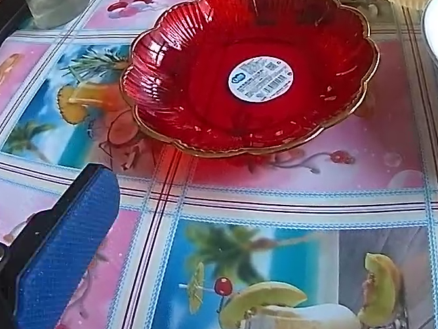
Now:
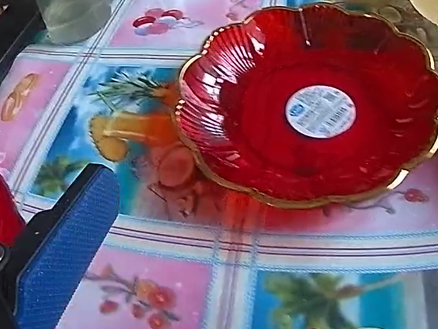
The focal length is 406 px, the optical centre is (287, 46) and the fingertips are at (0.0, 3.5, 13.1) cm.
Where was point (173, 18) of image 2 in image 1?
[143, 2]
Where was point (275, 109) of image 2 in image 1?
[219, 78]
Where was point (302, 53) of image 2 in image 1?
[251, 28]
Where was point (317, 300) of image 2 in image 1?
[232, 251]
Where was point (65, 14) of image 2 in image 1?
[49, 2]
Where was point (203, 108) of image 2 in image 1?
[145, 71]
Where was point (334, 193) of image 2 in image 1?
[255, 147]
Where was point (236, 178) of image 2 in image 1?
[170, 134]
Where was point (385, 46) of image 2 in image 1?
[326, 18]
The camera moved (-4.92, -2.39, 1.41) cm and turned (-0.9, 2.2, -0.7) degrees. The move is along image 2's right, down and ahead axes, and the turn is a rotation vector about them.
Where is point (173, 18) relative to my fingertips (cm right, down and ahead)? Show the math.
Match in image 1: (143, 2)
Lens distortion: too large to triangulate
Depth ≈ 34.4 cm
Right of the camera ≈ -10.0 cm
Down from the camera ≈ -2.5 cm
Offset = (right, down, depth) - fingertips = (-10.0, -2.5, 34.4) - (0.0, 3.5, 13.1) = (-10.0, -6.0, 21.3) cm
Would the fingertips close on that exact spot? no
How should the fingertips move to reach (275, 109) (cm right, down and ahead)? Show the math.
Match in image 1: (219, 78)
Lens distortion: small
Without the rotation = (219, 78) rotated by (0.9, -2.2, 0.7) degrees = (203, 71)
Shift in x = 203 - 275 = -72 px
Pixels from centre = 203 - 287 = -84 px
Depth = (focal length * move right - pixels from centre * move ahead) / shift = (406 * (-4.92) - (-84) * 1.41) / (-72) = (-1997.52 - (-118.44)) / (-72) = -1879.08 / (-72) = 26.1 cm
Right of the camera = (x - centre x) * depth / focal length = (275 - 287) * 26.1 / 406 = -0.8 cm
Down from the camera = (y - centre y) * depth / focal length = (109 - 46) * 26.1 / 406 = 4.1 cm
Offset = (right, down, depth) - fingertips = (-0.8, 4.1, 26.1) - (0.0, 3.5, 13.1) = (-0.8, 0.6, 13.0) cm
Would the fingertips close on that exact spot? no
